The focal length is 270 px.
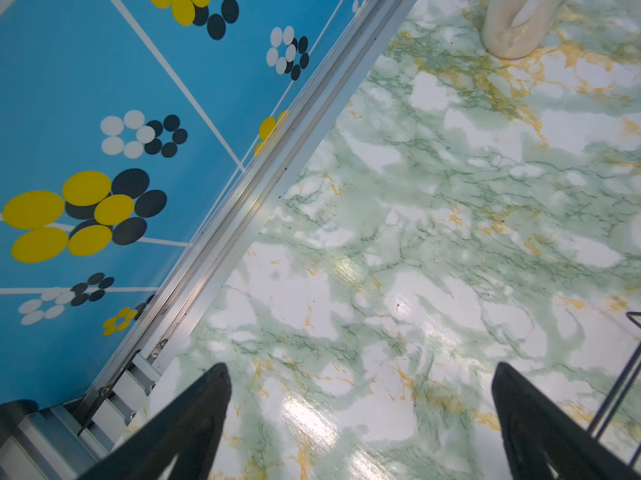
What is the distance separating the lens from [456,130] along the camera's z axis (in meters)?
0.25

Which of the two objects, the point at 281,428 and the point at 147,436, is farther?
the point at 281,428

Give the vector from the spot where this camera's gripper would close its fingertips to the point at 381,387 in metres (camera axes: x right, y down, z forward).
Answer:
(0.041, 0.074, 0.139)

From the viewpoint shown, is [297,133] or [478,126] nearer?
[478,126]

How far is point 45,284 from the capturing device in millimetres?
249

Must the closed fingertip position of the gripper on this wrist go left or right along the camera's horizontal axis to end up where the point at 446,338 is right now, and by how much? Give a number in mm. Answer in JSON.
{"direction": "right", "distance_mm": 98}

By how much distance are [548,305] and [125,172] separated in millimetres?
371

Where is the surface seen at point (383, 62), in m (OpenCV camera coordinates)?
(0.071, -0.185, 0.282)

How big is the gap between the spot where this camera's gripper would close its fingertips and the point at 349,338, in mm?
157

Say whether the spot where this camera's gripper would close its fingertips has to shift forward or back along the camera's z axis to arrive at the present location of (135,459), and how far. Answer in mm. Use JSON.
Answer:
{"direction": "back", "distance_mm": 25}

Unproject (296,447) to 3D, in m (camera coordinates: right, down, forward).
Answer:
(-0.018, 0.165, 0.245)

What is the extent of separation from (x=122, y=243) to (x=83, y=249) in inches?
1.05

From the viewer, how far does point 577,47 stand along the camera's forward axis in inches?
9.26

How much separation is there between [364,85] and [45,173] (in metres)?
0.27

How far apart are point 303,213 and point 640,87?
0.36m

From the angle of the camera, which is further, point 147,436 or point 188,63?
point 188,63

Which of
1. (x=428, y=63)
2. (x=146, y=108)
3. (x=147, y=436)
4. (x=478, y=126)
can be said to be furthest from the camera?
(x=428, y=63)

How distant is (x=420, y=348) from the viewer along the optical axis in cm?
23.2

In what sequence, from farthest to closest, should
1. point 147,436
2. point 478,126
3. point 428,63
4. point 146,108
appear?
point 428,63
point 478,126
point 146,108
point 147,436

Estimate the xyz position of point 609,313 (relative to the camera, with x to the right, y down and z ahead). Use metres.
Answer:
(0.246, 0.060, 0.198)

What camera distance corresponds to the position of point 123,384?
0.31 meters

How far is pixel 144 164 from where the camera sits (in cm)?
24.9

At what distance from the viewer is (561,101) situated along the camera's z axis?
0.23 m

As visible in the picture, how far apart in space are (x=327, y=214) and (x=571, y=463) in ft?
0.77

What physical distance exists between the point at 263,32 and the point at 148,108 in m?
0.13

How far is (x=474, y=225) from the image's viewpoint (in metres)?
0.23

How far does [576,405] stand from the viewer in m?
0.20
